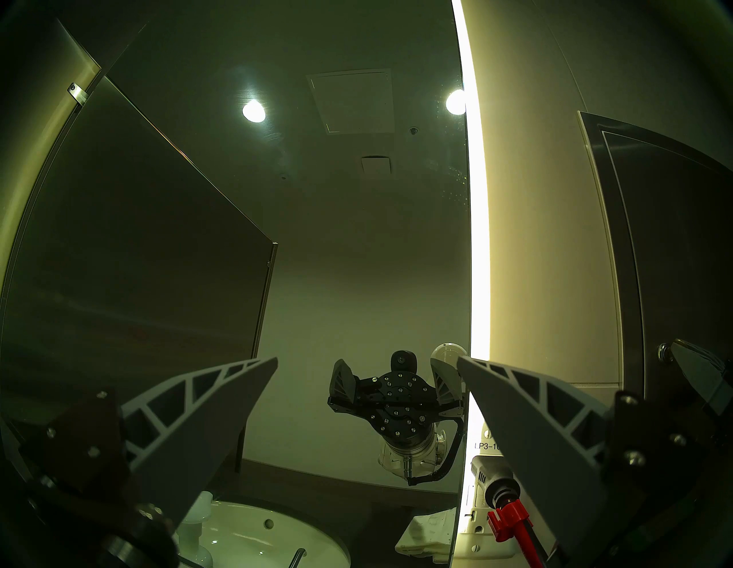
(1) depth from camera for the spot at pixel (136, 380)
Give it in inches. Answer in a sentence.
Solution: Relative to the camera, the spot at pixel (136, 380) sits at a depth of 15.5 in.
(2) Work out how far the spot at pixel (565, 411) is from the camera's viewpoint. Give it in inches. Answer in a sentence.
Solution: The range from the camera to the spot at pixel (565, 411) is 2.5 in.
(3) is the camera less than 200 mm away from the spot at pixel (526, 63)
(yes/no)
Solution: No.
